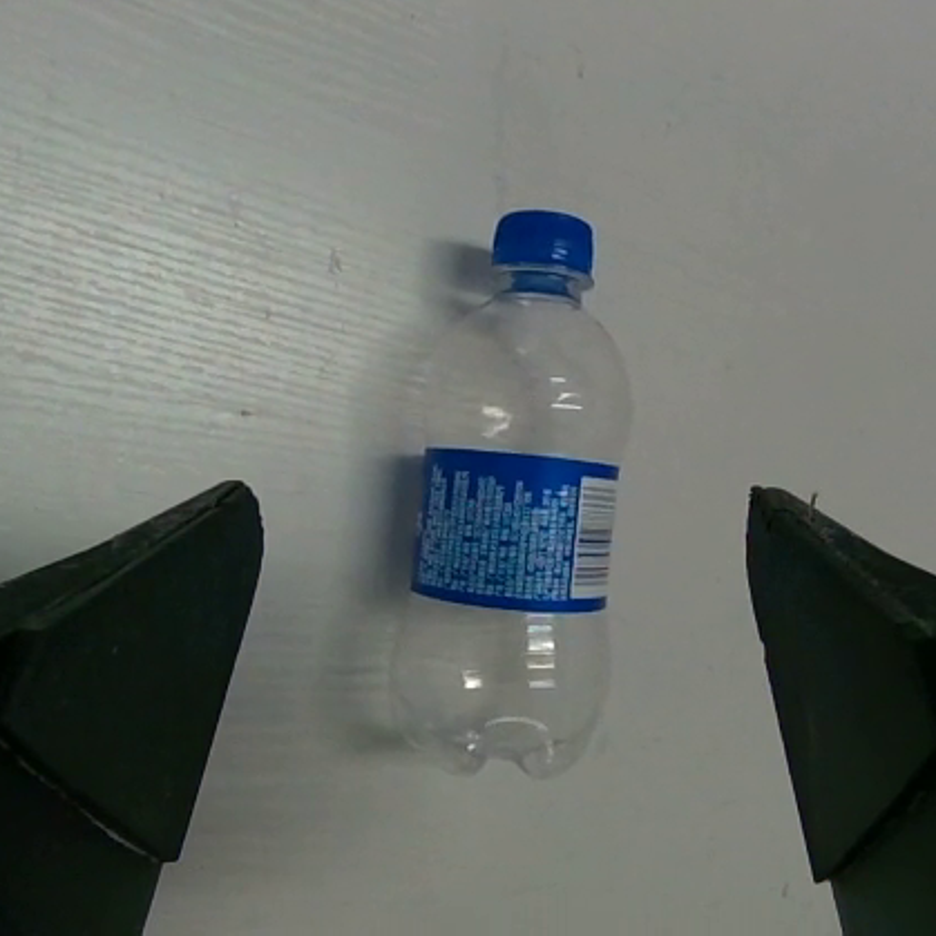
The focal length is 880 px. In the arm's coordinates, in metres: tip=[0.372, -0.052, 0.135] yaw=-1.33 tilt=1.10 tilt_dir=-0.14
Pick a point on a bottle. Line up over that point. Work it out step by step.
Bottle: pixel (499, 657)
Going straight down, the gripper lands at: (264, 497)
Error right in the picture ≈ 0.048 m
Error up in the picture ≈ -0.043 m
Picture right, in the arm's axes = (cos(yaw), sin(yaw)) = (cos(-1.33), sin(-1.33)) = (0.238, -0.971)
Picture up, in the arm's axes = (-sin(yaw), cos(yaw)) = (0.971, 0.238)
Move = error right * picture right + error up * picture up = 0.048 * (0.238, -0.971) + (-0.043) * (0.971, 0.238) = (-0.030, -0.057) m
Target = tip + move = (0.372, -0.052) + (-0.030, -0.057) = (0.342, -0.109) m
Distance to move = sqrt((-0.030)^2 + (-0.057)^2) = 0.064 m
Lined up before moving (within 0.02 m)? 0.064 >= 0.02, so no
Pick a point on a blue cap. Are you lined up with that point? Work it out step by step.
Blue cap: pixel (535, 237)
Going straight down, the gripper lands at: (264, 497)
Error right in the picture ≈ 0.060 m
Error up in the picture ≈ 0.073 m
Picture right, in the arm's axes = (cos(yaw), sin(yaw)) = (cos(-1.33), sin(-1.33)) = (0.238, -0.971)
Picture up, in the arm's axes = (-sin(yaw), cos(yaw)) = (0.971, 0.238)
Move = error right * picture right + error up * picture up = 0.060 * (0.238, -0.971) + 0.073 * (0.971, 0.238) = (0.085, -0.041) m
Target = tip + move = (0.372, -0.052) + (0.085, -0.041) = (0.457, -0.093) m
Distance to move = sqrt(0.085^2 + (-0.041)^2) = 0.094 m
Lined up (within 0.02 m)? 0.094 >= 0.02, so no
